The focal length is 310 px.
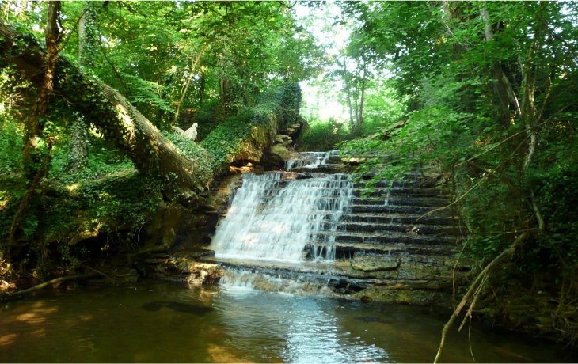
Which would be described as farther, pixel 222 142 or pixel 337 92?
pixel 337 92

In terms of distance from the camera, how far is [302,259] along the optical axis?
27.2ft

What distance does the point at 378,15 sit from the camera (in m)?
9.23

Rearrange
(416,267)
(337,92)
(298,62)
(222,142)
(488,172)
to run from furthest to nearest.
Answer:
(337,92) → (298,62) → (222,142) → (416,267) → (488,172)

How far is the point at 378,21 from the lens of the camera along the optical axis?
858 centimetres

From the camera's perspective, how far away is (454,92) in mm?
7000

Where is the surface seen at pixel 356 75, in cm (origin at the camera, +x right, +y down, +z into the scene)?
(450, -708, 2052)

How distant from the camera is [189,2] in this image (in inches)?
246

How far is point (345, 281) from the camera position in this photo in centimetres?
659

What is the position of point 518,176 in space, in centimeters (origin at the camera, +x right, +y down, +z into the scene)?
(336, -8, 453)

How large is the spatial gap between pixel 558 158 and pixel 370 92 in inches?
868

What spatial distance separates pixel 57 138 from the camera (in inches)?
305

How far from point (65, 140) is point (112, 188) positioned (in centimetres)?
268

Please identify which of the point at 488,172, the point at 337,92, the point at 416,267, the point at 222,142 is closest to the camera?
the point at 488,172

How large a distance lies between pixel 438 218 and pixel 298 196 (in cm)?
443

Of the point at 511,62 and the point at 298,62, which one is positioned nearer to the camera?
the point at 511,62

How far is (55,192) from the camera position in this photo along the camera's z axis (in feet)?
22.8

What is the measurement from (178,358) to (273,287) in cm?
335

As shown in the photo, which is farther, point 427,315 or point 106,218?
point 106,218

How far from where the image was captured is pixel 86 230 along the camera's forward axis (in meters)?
6.80

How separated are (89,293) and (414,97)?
12.3 m

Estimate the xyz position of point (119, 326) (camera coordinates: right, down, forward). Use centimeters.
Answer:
(-246, 210, 448)

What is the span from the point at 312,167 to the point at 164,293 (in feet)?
26.9
